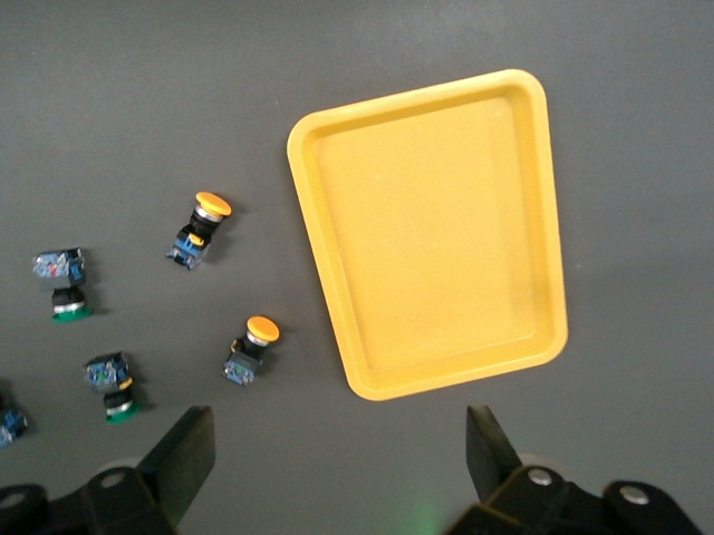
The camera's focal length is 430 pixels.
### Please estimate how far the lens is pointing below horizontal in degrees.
about 74 deg

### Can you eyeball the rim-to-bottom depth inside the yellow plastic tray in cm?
about 3.0 cm

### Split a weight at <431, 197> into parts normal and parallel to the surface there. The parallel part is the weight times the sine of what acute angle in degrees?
about 0 deg

